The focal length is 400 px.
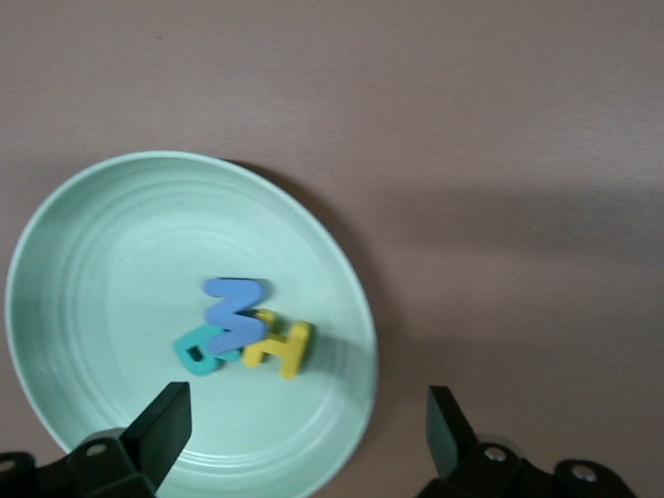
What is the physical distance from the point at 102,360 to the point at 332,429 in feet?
0.465

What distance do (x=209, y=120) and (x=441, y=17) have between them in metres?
0.121

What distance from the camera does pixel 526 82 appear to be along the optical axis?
180 mm

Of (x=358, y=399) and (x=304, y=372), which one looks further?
(x=304, y=372)

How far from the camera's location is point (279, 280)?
0.692 ft

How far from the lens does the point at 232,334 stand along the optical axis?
0.676 feet

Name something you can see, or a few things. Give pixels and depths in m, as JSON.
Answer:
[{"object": "yellow letter", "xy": [279, 348], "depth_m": 0.208}, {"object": "teal letter", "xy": [197, 352], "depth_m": 0.222}, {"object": "blue letter", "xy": [233, 306], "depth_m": 0.205}, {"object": "mint green plate", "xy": [125, 249], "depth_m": 0.221}]

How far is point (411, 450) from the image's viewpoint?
224mm

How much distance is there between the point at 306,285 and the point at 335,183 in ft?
0.178

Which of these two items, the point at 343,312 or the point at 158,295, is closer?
the point at 343,312

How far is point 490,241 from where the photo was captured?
0.195 metres

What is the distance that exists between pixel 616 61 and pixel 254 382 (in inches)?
9.21

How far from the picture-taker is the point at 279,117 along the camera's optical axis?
0.199 meters

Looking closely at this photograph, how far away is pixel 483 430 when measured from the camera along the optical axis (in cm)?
21.5

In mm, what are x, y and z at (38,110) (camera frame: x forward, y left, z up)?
(217, 161, 78)

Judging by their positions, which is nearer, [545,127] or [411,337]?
[545,127]

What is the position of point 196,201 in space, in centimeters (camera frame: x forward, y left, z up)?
(20.7, 7.2, 2.7)

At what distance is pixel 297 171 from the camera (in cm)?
20.2
